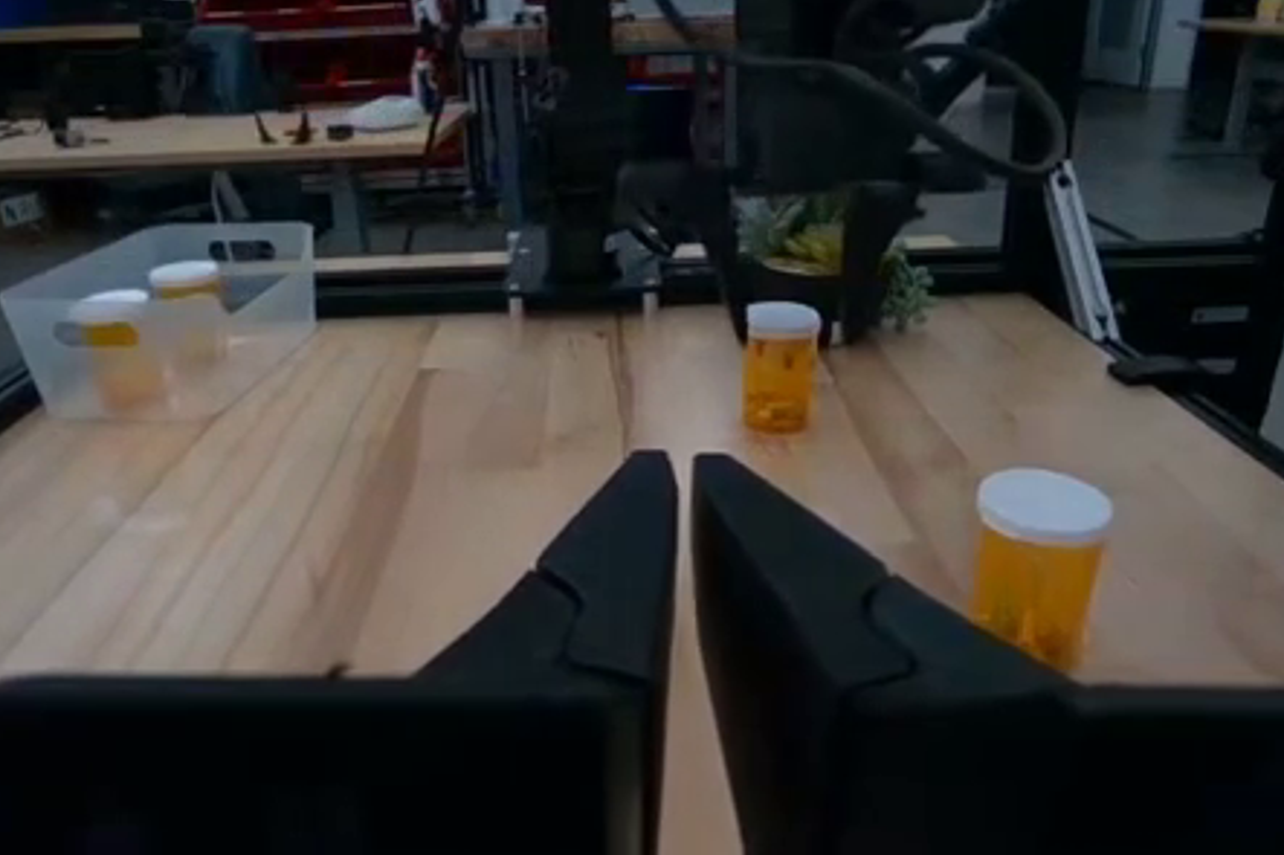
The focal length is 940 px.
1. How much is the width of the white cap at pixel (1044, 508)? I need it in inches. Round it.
2
